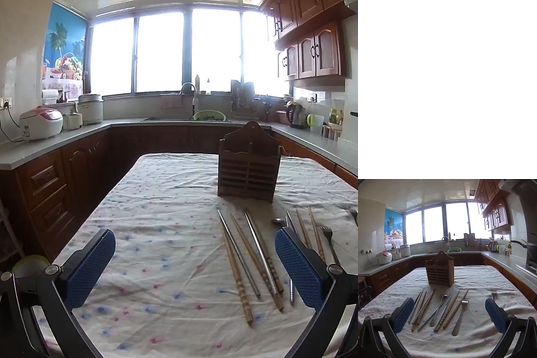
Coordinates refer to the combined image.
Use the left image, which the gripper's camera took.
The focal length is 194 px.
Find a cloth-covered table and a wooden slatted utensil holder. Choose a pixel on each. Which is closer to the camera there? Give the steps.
Cloth-covered table: at (156, 187), depth ≈ 51.8 cm
Wooden slatted utensil holder: at (248, 167), depth ≈ 43.6 cm
Compare the depths: 43.6 < 51.8
Closer: wooden slatted utensil holder
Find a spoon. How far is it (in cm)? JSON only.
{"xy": [278, 222], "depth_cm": 35.6}
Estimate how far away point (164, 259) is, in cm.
27.7
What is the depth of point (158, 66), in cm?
208.7
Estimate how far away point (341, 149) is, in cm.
85.4
